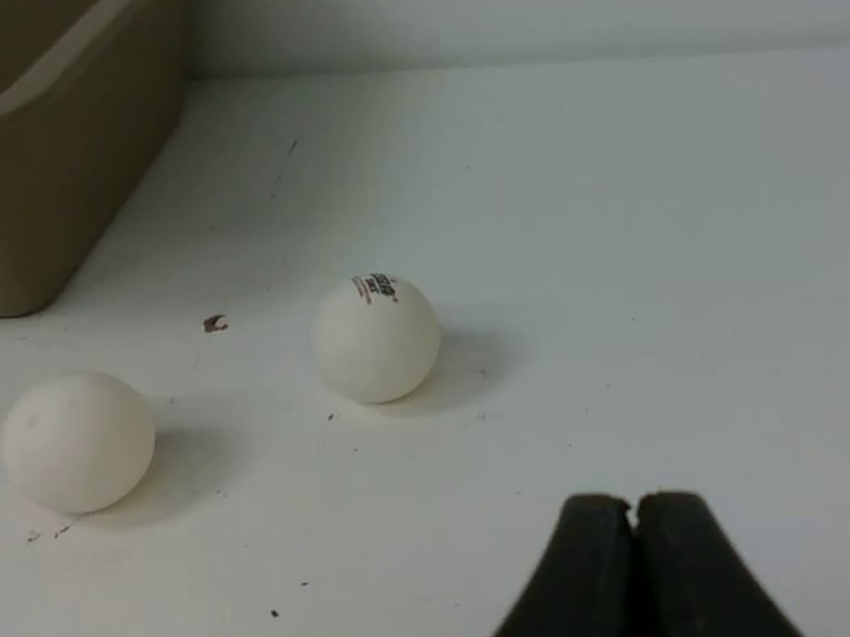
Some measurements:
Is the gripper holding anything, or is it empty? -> It's empty
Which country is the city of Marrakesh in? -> Morocco
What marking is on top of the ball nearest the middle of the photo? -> Dark and reddish printed lettering
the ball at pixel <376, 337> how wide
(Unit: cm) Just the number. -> 3.8
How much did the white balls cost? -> Can't tell from the photo
